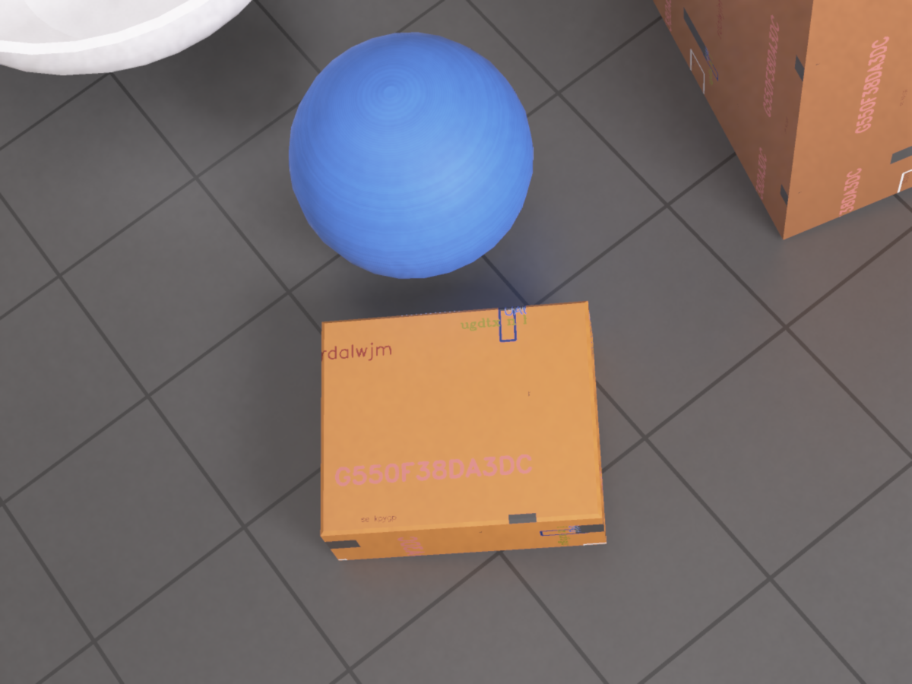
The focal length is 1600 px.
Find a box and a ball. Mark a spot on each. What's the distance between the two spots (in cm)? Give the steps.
Box: at (460, 432), depth ≈ 35.0 cm
Ball: at (410, 155), depth ≈ 34.3 cm
Difference in the image plane ≈ 6.1 cm
Depth difference = 35.0 - 34.3 = 0.7 cm
Distance = √(difference in the image plane² + depth difference²) = √(6.1² + 0.7²) = 6.1 cm
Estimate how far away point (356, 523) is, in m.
0.346
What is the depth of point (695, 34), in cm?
38.4
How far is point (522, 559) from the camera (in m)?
0.360
